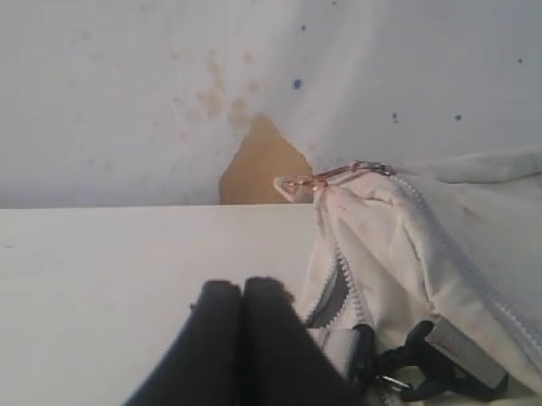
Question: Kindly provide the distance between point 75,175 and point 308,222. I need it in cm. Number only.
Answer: 29.4

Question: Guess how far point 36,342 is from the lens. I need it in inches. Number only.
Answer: 20.4

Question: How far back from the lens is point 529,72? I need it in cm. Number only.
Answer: 73.9

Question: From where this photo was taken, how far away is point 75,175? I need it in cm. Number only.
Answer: 79.0

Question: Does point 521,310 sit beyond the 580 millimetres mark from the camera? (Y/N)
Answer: N.

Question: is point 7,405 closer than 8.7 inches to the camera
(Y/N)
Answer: N.

